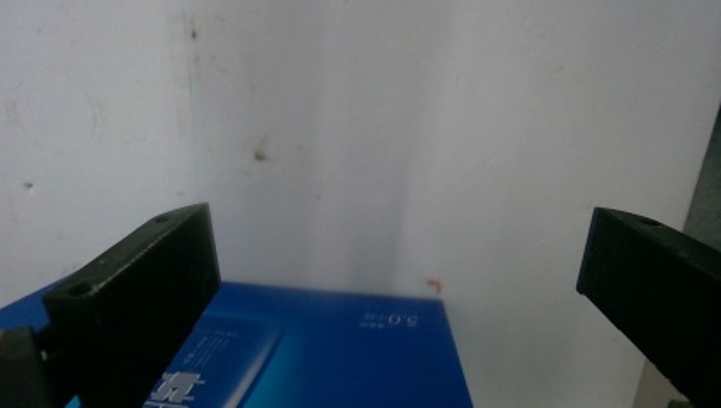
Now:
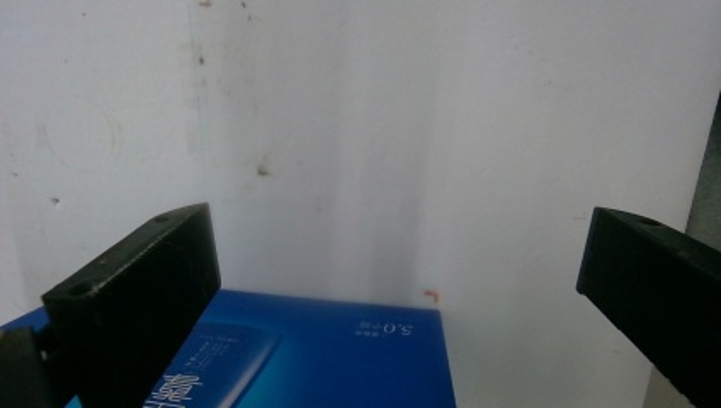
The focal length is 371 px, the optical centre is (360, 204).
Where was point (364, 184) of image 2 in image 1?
[368, 171]
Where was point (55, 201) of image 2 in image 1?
[28, 186]
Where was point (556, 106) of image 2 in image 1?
[568, 93]
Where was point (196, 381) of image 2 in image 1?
[197, 379]
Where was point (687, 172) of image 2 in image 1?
[692, 163]
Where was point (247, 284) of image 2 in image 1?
[242, 275]
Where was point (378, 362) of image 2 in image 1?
[386, 356]
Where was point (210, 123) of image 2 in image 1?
[203, 103]
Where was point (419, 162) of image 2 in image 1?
[425, 148]
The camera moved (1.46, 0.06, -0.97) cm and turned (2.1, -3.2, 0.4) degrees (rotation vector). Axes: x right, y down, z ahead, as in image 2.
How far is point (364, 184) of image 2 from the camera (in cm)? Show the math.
Same point in image 1: (368, 171)
Lens distortion: small
Without the rotation = (368, 171) rotated by (-2.1, 3.2, -0.4) degrees = (389, 184)
Shift in x = 389 − 364 = 25 px
Pixels from centre = 389 − 360 = 29 px
Depth = (focal length × move right − pixels from centre × move ahead) / shift = (371 × 1.46 − 29 × (-0.97)) / 25 = (541.66 − (-28.13)) / 25 = 569.79 / 25 = 22.8 cm
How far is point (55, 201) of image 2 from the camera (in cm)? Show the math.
Same point in image 1: (28, 186)
Lens distortion: small
Without the rotation = (28, 186) rotated by (-2.1, 3.2, -0.4) degrees = (64, 202)
Shift in x = 64 − 55 = 9 px, too small to triangulate
Estimated depth ≈ 25.7 cm
